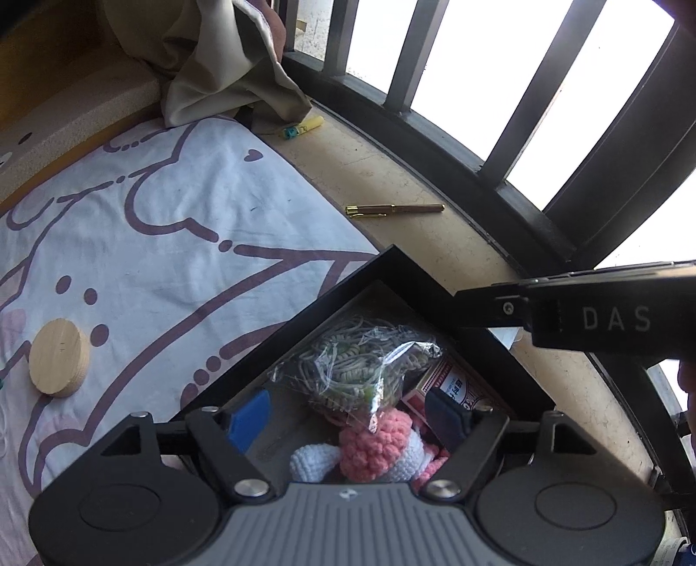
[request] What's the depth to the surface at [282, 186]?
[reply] 32 cm
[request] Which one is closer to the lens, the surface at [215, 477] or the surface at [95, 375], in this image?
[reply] The surface at [215, 477]
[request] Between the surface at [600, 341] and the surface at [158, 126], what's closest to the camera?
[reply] The surface at [600, 341]
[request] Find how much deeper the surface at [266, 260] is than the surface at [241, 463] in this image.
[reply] 21 cm
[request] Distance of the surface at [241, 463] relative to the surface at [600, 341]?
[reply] 9 cm
